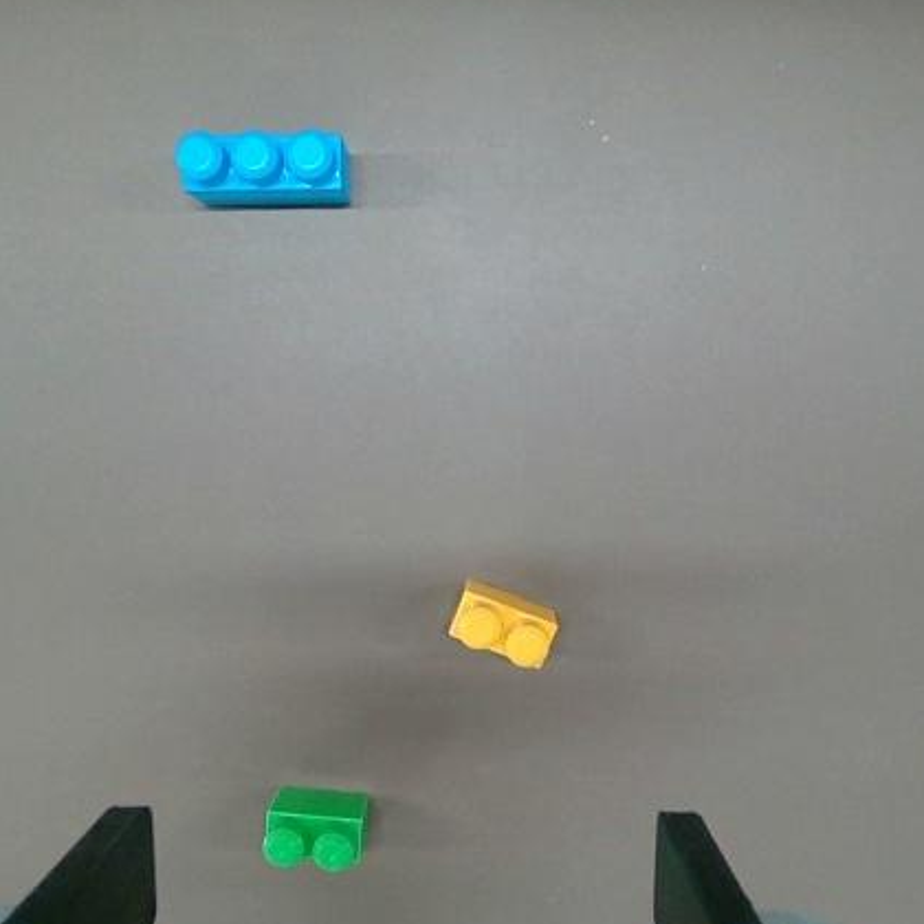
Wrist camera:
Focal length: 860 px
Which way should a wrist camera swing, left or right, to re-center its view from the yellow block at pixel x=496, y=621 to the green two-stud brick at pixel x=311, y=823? left
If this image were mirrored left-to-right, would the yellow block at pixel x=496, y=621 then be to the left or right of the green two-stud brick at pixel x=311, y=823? left
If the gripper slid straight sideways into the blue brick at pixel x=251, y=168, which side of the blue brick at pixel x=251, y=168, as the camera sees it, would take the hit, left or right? right
